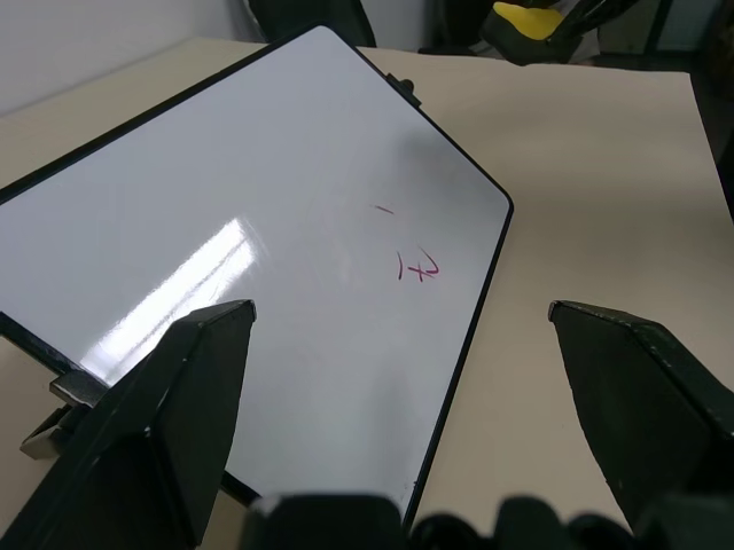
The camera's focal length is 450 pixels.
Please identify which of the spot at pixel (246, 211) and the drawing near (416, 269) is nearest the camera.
The spot at pixel (246, 211).
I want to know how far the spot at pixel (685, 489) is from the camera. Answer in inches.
2.5 inches.
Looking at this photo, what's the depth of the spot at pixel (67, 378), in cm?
13.7 centimetres.
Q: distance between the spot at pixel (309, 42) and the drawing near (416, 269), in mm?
171 millimetres.
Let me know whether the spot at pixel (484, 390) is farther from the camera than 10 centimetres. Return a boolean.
True
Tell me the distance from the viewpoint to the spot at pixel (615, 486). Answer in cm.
7.7 centimetres.
